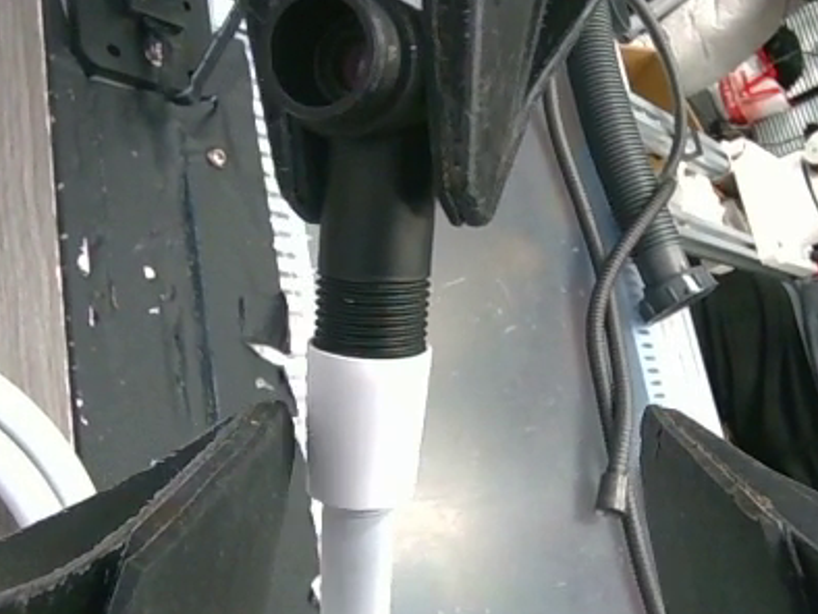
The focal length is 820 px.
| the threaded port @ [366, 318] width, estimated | 0.5 in |
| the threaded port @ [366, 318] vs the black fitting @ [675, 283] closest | the threaded port |
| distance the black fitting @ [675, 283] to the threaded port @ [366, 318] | 21.8 in |
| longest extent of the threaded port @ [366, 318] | 0.7 in |
